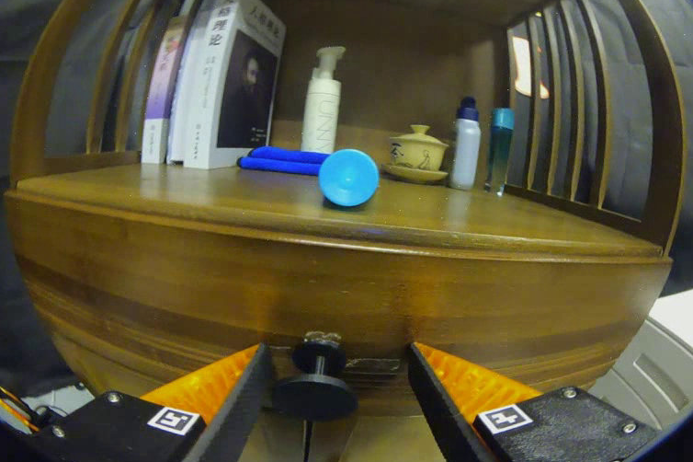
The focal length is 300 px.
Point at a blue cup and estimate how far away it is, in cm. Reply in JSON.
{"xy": [348, 176], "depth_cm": 14.9}
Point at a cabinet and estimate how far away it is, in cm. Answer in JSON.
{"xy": [332, 282], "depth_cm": 12.8}
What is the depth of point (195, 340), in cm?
14.1
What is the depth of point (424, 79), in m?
0.427
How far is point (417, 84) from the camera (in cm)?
43.0
